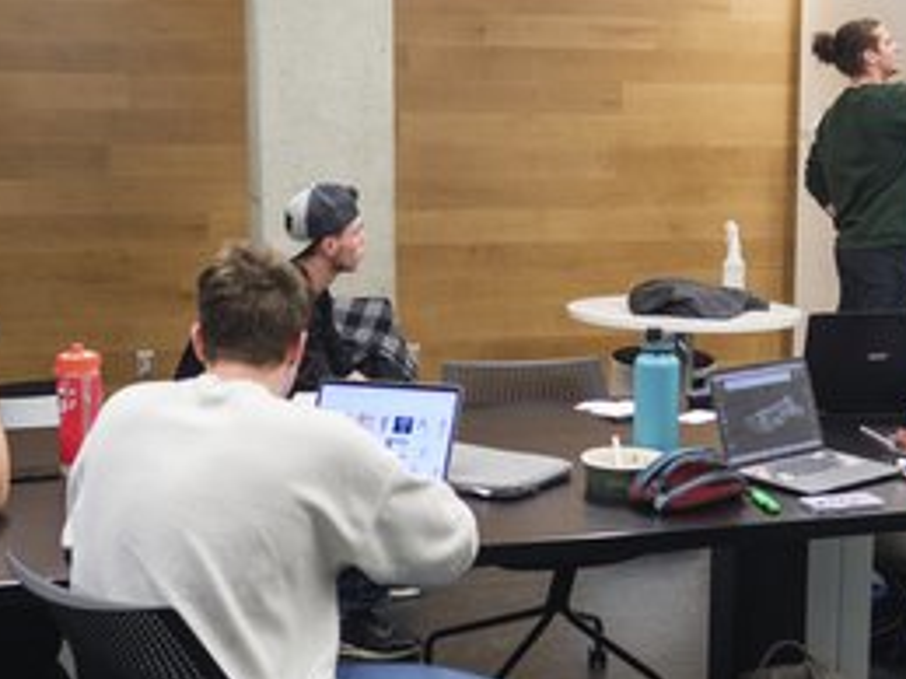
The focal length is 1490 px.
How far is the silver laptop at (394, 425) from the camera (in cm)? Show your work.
Edges: (313, 401), (457, 421)
True size parallel to the image plane ≈ 27.1 cm
Size in pixels = √((457 - 313)² + (421 - 401)²) = 145 px
Distance = focal length · true size / size in pixels = 1490 · 27.1 / 145 = 278.5 cm
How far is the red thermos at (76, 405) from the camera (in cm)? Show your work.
Edges: (67, 347), (73, 464)
True size parallel to the image plane ≈ 22.8 cm
Size in pixels = √((73 - 67)² + (464 - 347)²) = 117 px
Distance = focal length · true size / size in pixels = 1490 · 22.8 / 117 = 290.4 cm
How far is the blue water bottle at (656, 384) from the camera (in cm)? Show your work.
Edges: (656, 331), (656, 452)
True size parallel to the image plane ≈ 24.9 cm
Size in pixels = 452 - 331 = 121 px
Distance = focal length · true size / size in pixels = 1490 · 24.9 / 121 = 306.6 cm
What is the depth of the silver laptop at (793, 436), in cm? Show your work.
Edges: (725, 463), (892, 464)
True size parallel to the image plane ≈ 33.6 cm
Size in pixels = √((892 - 725)² + (464 - 463)²) = 167 px
Distance = focal length · true size / size in pixels = 1490 · 33.6 / 167 = 299.8 cm
